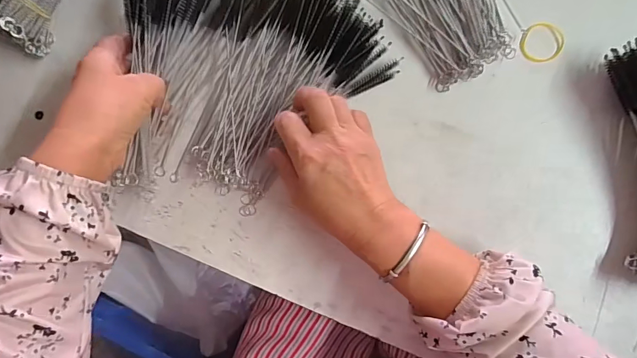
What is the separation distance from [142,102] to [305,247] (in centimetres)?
17.9

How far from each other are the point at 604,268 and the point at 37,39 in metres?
0.549

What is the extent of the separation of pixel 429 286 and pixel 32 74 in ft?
1.337

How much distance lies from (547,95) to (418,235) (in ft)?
0.639

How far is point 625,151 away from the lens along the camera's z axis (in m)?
0.363

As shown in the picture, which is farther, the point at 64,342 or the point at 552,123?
the point at 552,123

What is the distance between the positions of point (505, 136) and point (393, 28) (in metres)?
0.143

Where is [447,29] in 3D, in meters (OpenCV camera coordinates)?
(0.118, -0.137, 0.378)

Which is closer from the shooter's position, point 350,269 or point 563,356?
point 563,356

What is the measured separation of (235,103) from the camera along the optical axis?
36.2 centimetres

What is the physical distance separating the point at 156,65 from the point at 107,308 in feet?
1.259

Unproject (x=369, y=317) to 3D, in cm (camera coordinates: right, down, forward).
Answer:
(4.6, 12.5, 35.7)

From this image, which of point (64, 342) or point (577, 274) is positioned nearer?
point (64, 342)

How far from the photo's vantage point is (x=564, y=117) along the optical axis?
37.4 centimetres

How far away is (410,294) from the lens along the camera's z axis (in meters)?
0.295

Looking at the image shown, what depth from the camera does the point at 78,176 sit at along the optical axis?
10.47 inches

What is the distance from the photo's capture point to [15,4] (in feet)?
1.161

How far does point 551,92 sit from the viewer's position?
0.375 meters

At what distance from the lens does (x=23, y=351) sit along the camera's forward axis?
0.807ft

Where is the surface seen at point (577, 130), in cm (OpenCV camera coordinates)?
(23.8, -4.4, 37.4)

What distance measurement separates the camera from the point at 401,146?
374 mm
